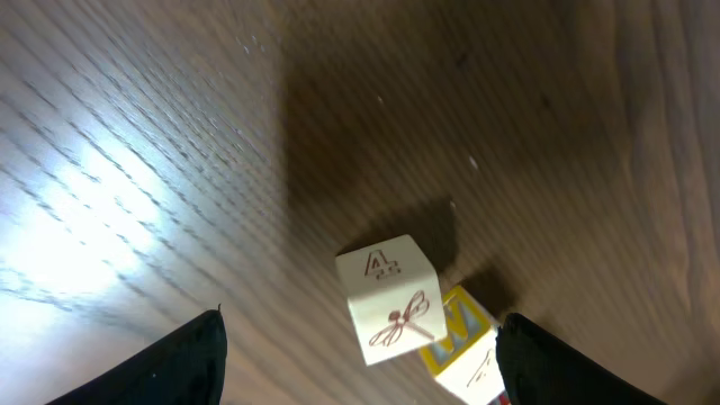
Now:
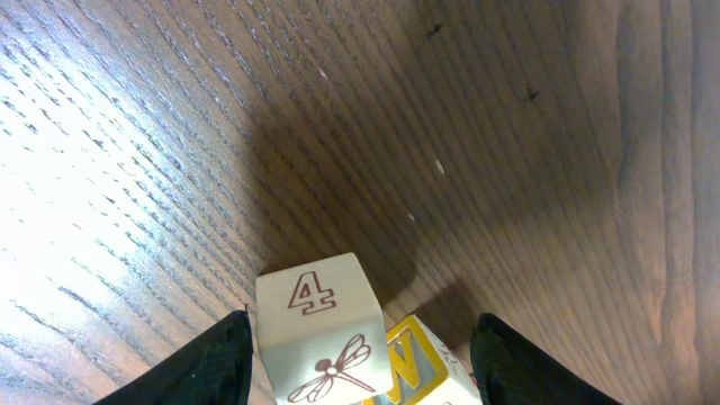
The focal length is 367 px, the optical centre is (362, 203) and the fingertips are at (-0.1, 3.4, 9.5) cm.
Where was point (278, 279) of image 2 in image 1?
[352, 256]
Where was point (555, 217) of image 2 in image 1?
[575, 198]
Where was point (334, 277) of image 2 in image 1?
[396, 252]
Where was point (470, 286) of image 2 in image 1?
[505, 260]
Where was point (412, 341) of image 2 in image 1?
[459, 306]
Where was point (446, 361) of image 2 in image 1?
[488, 319]
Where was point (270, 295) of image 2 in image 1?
[348, 267]
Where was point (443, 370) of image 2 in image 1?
[486, 324]
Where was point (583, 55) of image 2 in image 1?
[586, 65]
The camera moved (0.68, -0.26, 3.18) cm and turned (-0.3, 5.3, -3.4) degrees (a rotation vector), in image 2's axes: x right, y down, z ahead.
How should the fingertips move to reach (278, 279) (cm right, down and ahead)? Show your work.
Same point in image 1: (352, 256)
Lens distortion: small
Corrected for the turn = (352, 256) rotated by (0.3, -5.3, 3.4) degrees = (315, 253)
Shift in x = 315 − 278 = 37 px
Pixels from centre = 315 − 362 = -47 px
Depth = (focal length × move right − pixels from centre × move ahead) ÷ shift = (367 × 0.68 − (-47) × 3.18) ÷ 37 = (249.56 − (-149.46)) ÷ 37 = 399.02 ÷ 37 = 10.8 cm
Right of the camera = (x − centre x) × depth ÷ focal length = (278 − 362) × 10.8 ÷ 367 = -2.5 cm
Down from the camera = (y − centre y) × depth ÷ focal length = (279 − 203) × 10.8 ÷ 367 = 2.2 cm
From the fingertips = (right, down, depth) − fingertips = (-2.5, 2.2, 10.8) − (-0.1, 3.4, 9.5) = (-2.4, -1.2, 1.3) cm
Would the fingertips close on that exact spot? no
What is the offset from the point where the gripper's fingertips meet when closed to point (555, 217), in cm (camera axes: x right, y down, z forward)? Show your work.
Same point in image 1: (575, 198)
Lens distortion: small
Corrected for the turn = (575, 198) rotated by (0.3, -5.3, 3.4) degrees = (532, 207)
Shift in x = 532 − 555 = -23 px
Pixels from centre = 532 − 362 = 170 px
Depth = (focal length × move right − pixels from centre × move ahead) ÷ shift = (367 × 0.68 − 170 × 3.18) ÷ (-23) = (249.56 − 540.6) ÷ (-23) = -291.04 ÷ (-23) = 12.7 cm
Right of the camera = (x − centre x) × depth ÷ focal length = (555 − 362) × 12.7 ÷ 367 = 6.7 cm
Down from the camera = (y − centre y) × depth ÷ focal length = (217 − 203) × 12.7 ÷ 367 = 0.5 cm
From the fingertips = (right, down, depth) − fingertips = (6.7, 0.5, 12.7) − (-0.1, 3.4, 9.5) = (6.8, -2.9, 3.2) cm
Would the fingertips close on that exact spot? no
